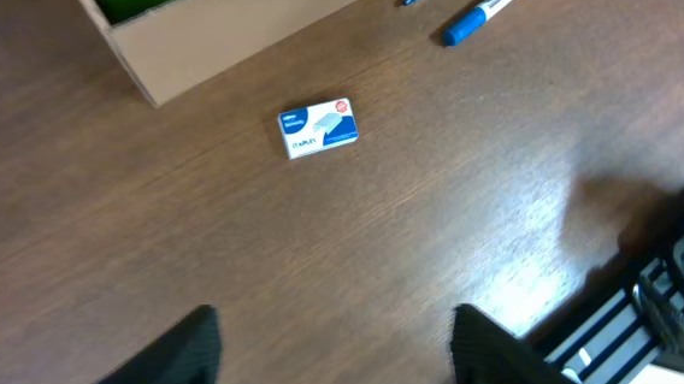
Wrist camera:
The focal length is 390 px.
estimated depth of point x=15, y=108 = 0.25m
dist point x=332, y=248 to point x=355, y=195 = 0.04m
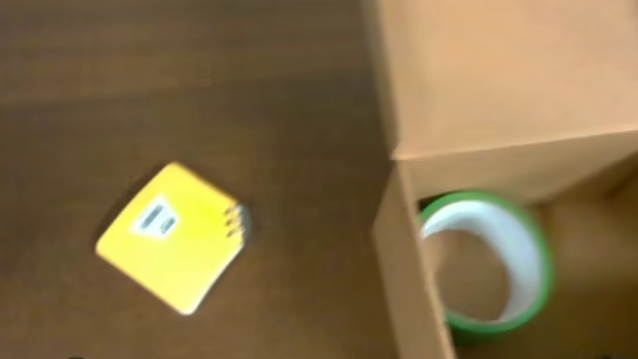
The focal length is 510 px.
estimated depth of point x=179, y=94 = 0.41m
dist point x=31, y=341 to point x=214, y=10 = 0.30m
